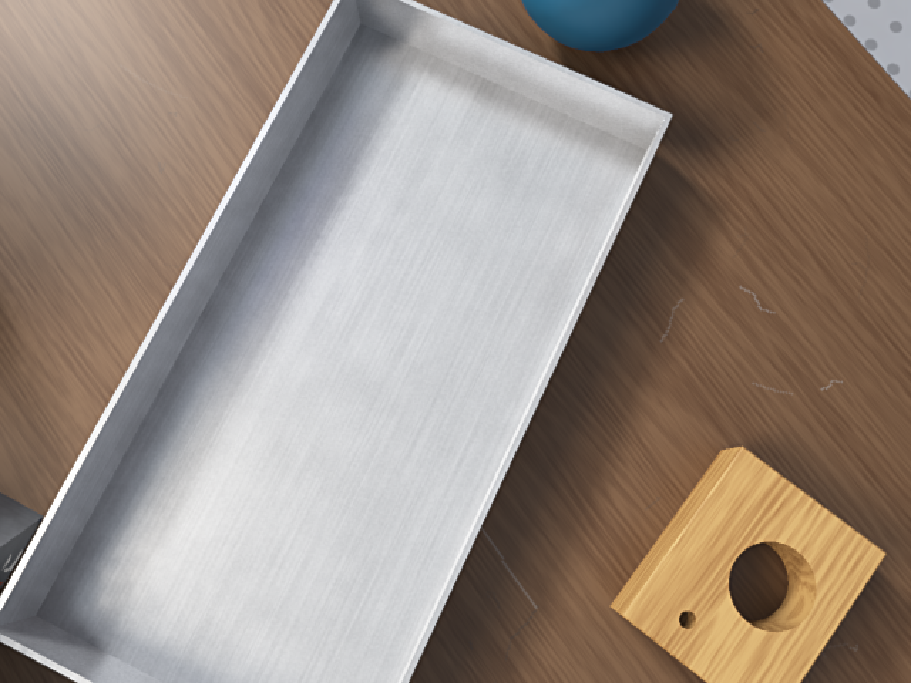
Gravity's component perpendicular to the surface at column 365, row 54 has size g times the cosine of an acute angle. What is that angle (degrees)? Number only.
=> 0
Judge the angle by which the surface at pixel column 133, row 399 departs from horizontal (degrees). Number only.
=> 90
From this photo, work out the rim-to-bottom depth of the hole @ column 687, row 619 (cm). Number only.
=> 0.9
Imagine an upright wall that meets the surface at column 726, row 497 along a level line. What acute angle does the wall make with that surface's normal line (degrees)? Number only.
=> 0
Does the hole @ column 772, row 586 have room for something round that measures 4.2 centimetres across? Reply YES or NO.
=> NO
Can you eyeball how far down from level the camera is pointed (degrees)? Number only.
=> 80
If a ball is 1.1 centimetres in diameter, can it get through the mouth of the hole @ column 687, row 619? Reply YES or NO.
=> NO
